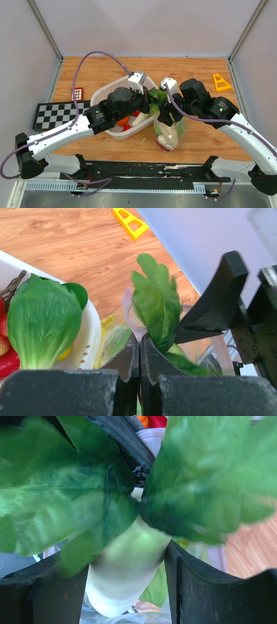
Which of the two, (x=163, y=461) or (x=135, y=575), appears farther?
(x=135, y=575)

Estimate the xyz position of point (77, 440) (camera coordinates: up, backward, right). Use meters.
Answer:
(0.032, -0.073, -0.024)

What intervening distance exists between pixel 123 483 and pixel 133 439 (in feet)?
0.069

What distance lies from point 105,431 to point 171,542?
8.5cm

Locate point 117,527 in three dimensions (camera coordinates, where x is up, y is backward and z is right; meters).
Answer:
(-0.004, -0.092, -0.011)

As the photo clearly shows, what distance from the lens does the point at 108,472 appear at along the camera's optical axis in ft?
0.276

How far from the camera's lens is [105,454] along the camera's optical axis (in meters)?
0.080

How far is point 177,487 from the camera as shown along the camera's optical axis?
3.21 inches

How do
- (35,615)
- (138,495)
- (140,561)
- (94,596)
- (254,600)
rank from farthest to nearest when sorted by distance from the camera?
(94,596), (140,561), (138,495), (35,615), (254,600)

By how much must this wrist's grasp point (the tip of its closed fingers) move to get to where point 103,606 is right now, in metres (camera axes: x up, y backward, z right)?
(-0.056, -0.005, -0.020)

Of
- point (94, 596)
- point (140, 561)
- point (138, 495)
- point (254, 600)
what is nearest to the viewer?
point (254, 600)

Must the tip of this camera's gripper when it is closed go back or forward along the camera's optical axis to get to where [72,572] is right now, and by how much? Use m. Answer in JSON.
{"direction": "back", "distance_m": 0.043}

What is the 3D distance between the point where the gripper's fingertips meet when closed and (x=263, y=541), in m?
0.357

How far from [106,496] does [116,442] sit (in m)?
0.024

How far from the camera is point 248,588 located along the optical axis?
0.143 ft

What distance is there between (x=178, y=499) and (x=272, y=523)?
15.50 inches

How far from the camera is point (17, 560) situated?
44.0cm

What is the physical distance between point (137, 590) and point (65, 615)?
62mm

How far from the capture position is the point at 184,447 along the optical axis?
0.241ft

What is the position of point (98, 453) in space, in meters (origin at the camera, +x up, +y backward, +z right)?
(0.028, -0.078, -0.017)

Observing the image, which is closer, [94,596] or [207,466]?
[207,466]

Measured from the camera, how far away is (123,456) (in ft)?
0.270

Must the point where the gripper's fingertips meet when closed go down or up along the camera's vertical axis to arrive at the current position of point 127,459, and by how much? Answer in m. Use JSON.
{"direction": "up", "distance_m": 0.044}

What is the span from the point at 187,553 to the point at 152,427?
1.057ft

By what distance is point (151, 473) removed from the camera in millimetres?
86

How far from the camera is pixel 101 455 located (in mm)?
79
